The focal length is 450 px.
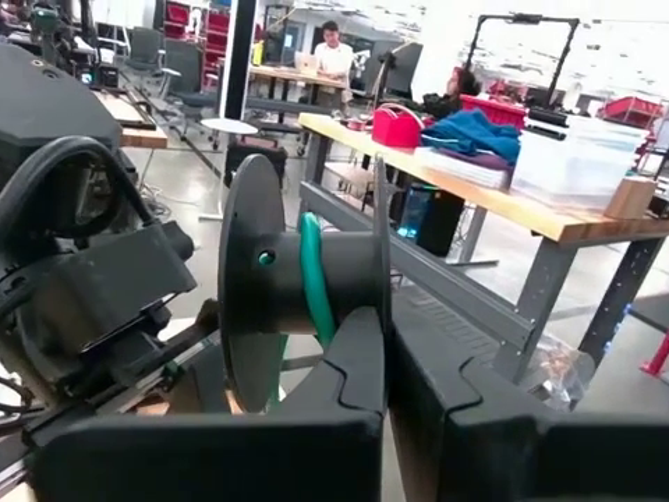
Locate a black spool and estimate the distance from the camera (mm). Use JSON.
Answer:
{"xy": [254, 279], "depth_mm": 120}

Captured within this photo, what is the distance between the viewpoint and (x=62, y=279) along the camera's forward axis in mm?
175

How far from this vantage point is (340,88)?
497.8 centimetres

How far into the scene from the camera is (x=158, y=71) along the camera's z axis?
5.21m

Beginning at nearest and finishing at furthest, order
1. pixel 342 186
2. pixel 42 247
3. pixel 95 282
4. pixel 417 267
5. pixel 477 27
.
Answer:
pixel 95 282
pixel 42 247
pixel 417 267
pixel 342 186
pixel 477 27

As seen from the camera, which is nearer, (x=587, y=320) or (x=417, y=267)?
(x=417, y=267)

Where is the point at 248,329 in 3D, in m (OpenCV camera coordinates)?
(-0.022, 0.020, 0.117)

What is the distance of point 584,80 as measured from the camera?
4.95 m

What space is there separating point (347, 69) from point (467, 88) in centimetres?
182.6

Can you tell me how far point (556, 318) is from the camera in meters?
2.88

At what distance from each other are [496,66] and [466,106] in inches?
105.30

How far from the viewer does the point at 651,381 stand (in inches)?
95.59

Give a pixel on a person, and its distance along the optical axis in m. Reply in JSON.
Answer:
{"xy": [335, 50], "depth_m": 5.043}

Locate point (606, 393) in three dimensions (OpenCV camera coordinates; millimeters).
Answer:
(1355, 710, 2240)

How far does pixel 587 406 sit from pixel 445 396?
2.46 m

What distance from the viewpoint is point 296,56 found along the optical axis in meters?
5.25

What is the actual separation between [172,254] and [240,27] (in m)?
3.39

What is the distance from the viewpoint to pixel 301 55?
5203 millimetres

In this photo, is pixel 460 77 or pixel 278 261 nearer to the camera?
pixel 278 261
